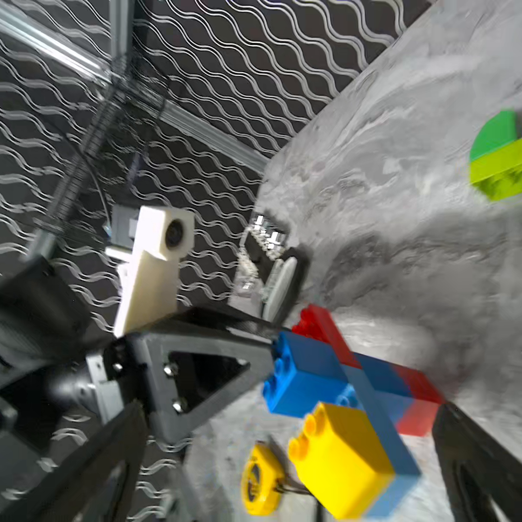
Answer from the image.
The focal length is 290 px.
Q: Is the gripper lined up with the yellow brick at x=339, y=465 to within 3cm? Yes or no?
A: no
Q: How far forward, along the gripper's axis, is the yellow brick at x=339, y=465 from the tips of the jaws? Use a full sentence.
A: Measured along the approach axis, the fingertips are short of the yellow brick at x=339, y=465 by 1.2cm.
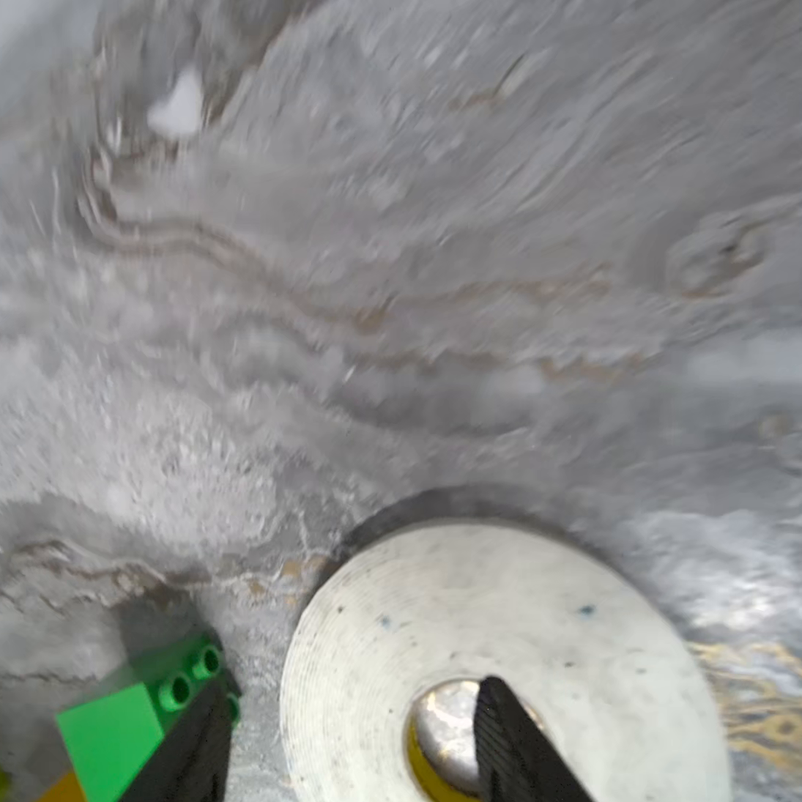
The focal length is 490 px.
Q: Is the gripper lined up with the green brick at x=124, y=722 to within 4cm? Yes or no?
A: no
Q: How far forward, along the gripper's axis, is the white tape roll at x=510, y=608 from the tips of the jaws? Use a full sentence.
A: Measured along the approach axis, the fingertips are short of the white tape roll at x=510, y=608 by 3.5cm.
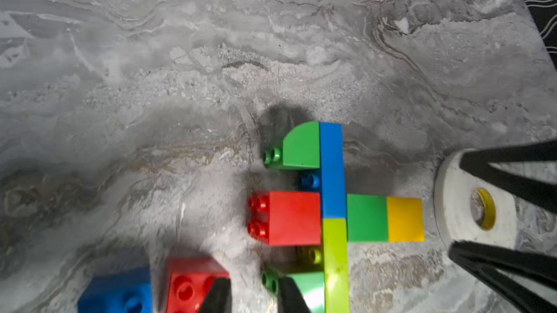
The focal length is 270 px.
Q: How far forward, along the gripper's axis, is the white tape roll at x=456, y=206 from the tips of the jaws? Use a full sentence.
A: Measured along the approach axis, the fingertips are short of the white tape roll at x=456, y=206 by 15.0cm.
